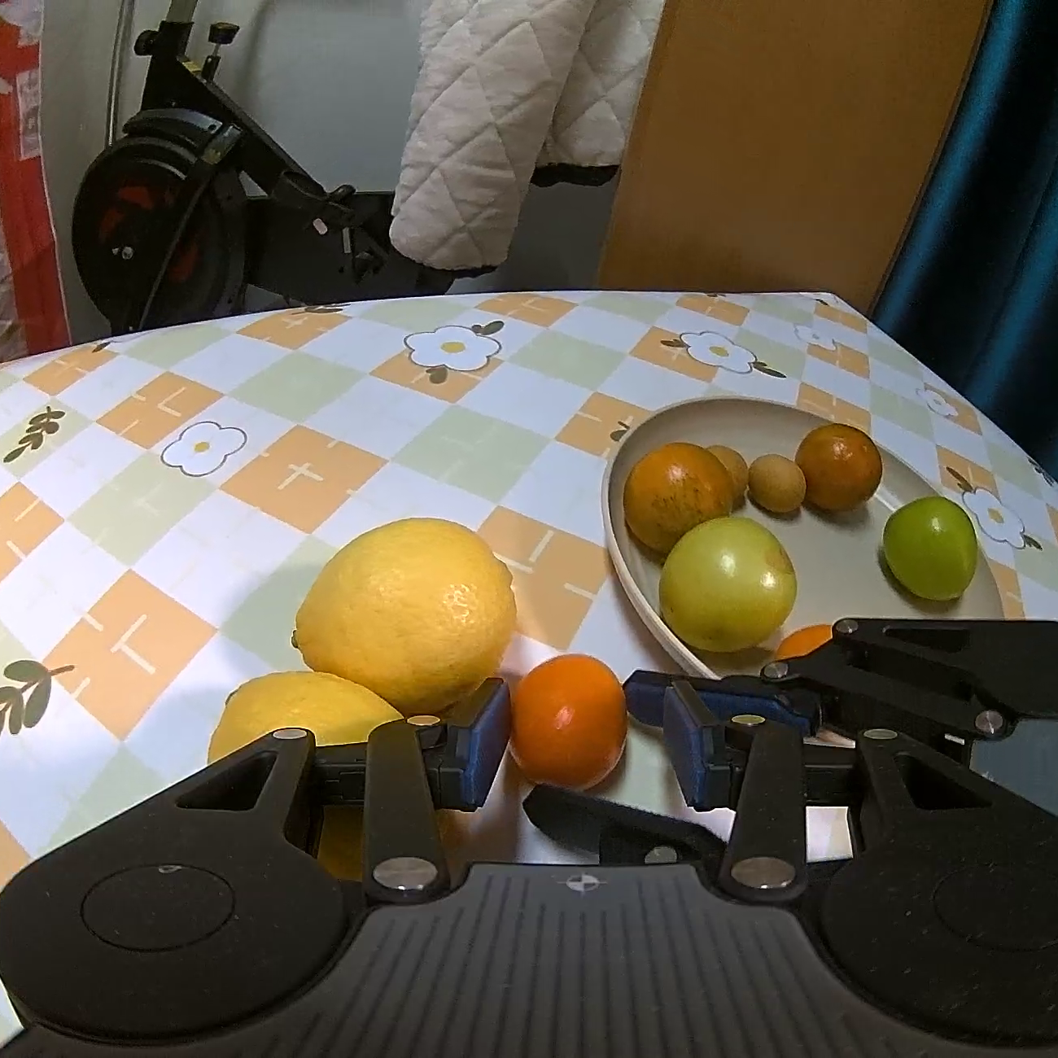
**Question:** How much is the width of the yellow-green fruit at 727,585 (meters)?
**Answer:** 0.048 meters

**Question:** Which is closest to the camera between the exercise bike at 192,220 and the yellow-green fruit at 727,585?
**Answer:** the yellow-green fruit

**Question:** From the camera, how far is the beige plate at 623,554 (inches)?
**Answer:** 9.1 inches

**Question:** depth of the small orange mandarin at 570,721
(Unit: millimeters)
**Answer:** 163 millimeters

